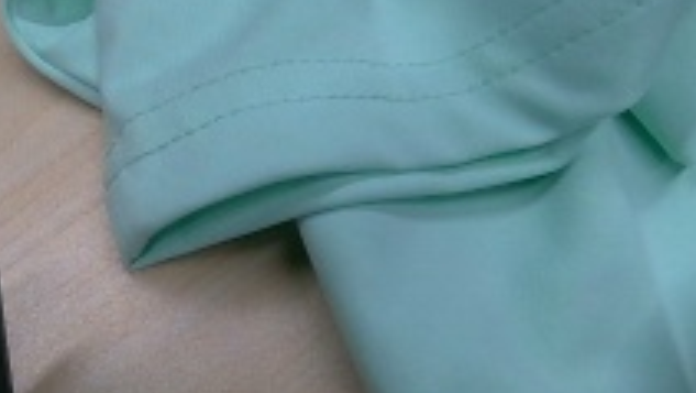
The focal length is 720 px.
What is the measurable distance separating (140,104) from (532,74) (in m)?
0.058

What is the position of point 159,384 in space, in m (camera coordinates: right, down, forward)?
(-0.026, 0.026, 0.097)

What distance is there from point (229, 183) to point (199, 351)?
24 millimetres

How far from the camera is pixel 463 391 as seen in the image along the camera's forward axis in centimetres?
9.3

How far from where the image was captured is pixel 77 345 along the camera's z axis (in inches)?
3.90

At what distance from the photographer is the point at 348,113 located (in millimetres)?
105

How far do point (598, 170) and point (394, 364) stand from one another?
45 millimetres

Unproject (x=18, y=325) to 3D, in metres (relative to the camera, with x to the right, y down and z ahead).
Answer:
(-0.048, 0.019, 0.100)

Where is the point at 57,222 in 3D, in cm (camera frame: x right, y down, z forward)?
(-4.5, 0.4, 10.8)

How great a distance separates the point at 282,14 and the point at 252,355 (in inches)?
2.05

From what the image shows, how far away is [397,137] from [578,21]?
0.100 ft

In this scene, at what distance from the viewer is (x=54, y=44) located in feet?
0.388

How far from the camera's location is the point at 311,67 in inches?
4.25

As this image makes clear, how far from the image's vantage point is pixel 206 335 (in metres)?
0.101

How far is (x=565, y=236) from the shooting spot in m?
0.108

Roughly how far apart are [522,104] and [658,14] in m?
0.021

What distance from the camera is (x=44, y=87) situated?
12.1 centimetres

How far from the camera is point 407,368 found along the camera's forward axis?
0.305 feet
